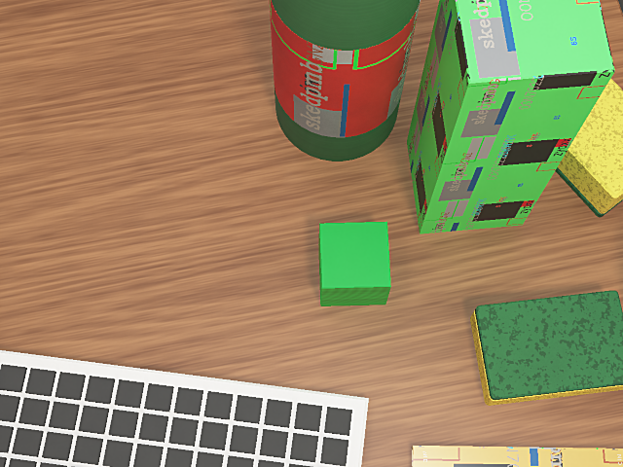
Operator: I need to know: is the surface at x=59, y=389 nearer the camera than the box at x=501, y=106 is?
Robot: nope
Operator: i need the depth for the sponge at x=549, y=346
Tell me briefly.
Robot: 0.639 meters from the camera.
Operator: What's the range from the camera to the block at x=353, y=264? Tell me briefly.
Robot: Roughly 0.639 meters.
